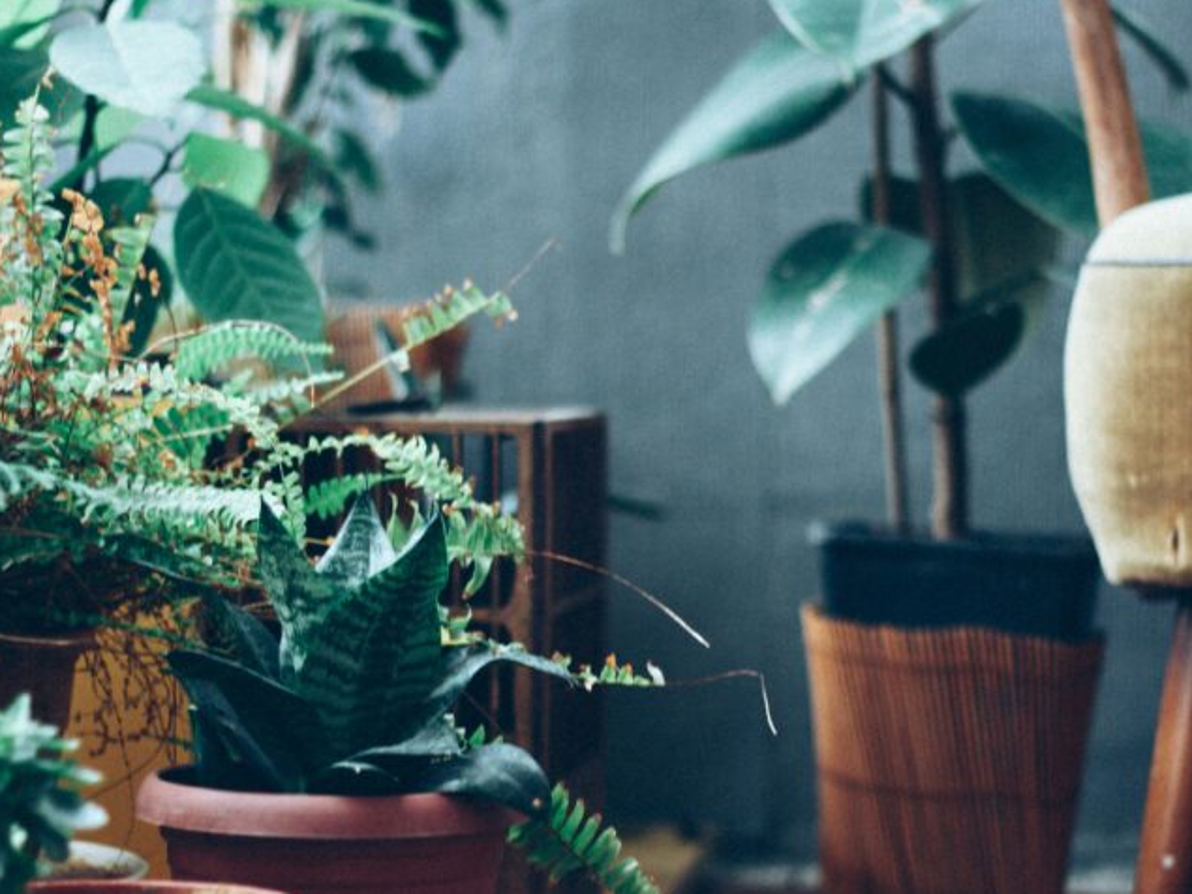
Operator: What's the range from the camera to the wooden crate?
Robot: 7.5 ft
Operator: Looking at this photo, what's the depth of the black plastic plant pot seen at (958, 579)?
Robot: 8.4 ft
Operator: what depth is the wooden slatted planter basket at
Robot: 8.4 ft
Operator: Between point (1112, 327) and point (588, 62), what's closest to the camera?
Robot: Point (1112, 327)
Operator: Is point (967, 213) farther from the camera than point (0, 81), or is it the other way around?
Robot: Point (967, 213)
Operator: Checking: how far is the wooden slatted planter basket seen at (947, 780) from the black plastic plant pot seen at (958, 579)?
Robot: 0.5 ft
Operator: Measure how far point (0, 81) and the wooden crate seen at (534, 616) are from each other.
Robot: 1.7 ft
